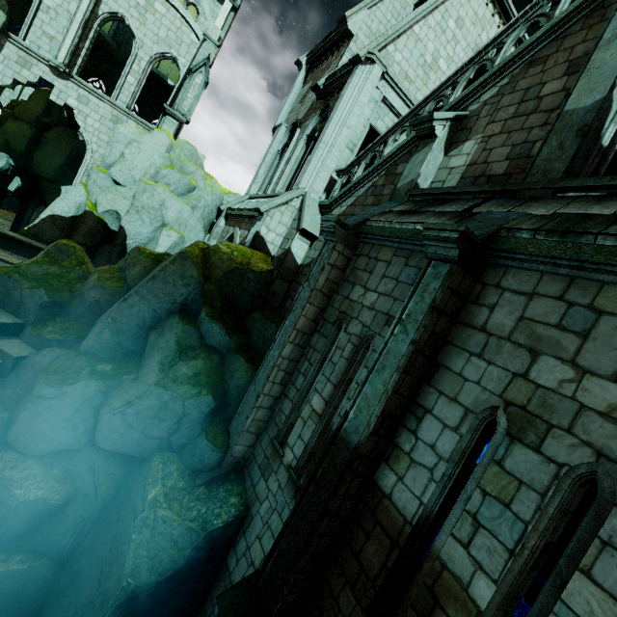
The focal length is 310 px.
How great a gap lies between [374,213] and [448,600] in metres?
6.51

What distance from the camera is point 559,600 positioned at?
275 centimetres

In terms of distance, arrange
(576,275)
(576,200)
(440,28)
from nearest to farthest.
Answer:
1. (576,275)
2. (576,200)
3. (440,28)

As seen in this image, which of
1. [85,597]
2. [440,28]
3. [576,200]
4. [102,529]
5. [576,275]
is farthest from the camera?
[440,28]

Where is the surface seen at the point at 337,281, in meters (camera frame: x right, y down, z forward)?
(0.68, -0.61, 7.13)

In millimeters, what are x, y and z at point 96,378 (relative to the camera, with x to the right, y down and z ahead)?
(-4716, 1558, 6875)

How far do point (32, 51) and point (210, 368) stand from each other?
2165 centimetres

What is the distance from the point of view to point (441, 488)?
384 centimetres

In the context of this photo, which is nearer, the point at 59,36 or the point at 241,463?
the point at 241,463

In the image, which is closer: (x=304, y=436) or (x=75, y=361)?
(x=304, y=436)

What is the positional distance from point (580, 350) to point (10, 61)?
26.7 metres

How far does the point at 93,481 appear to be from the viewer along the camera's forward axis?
6691mm

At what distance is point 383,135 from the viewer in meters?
9.66

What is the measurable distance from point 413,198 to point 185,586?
30.6 feet

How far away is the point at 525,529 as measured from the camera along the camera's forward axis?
3.11 metres

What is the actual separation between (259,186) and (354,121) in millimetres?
6969

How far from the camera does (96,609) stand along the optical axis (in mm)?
5570

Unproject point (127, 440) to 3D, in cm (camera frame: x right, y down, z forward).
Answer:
(-398, 289, 679)

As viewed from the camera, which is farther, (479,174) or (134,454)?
(134,454)

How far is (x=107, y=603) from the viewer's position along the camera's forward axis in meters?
5.47

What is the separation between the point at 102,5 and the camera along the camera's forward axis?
691 inches

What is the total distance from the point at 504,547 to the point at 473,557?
38cm

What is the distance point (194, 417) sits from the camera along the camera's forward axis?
278 inches
